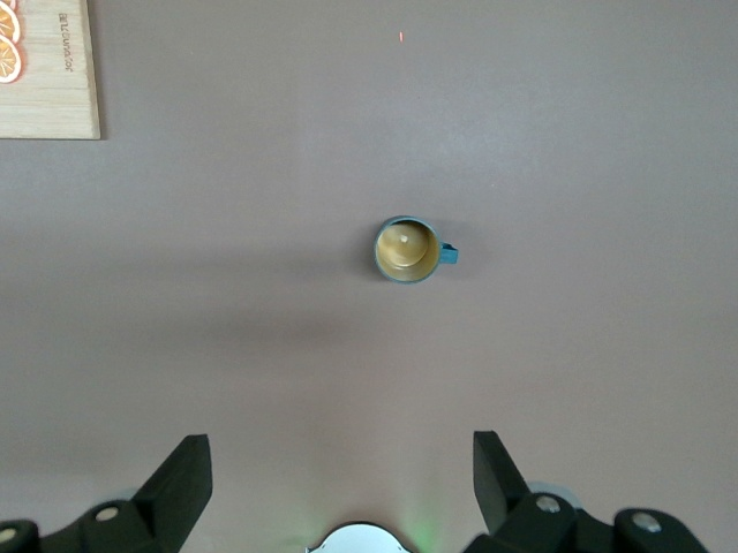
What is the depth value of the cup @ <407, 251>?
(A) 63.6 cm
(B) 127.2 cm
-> A
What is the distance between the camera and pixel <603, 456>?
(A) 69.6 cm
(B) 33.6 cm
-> A
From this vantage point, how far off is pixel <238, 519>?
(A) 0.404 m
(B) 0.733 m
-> B
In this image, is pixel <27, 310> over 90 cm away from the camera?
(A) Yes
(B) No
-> B
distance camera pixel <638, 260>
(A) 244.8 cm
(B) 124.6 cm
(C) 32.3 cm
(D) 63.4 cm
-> D
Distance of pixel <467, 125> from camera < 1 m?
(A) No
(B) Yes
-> B
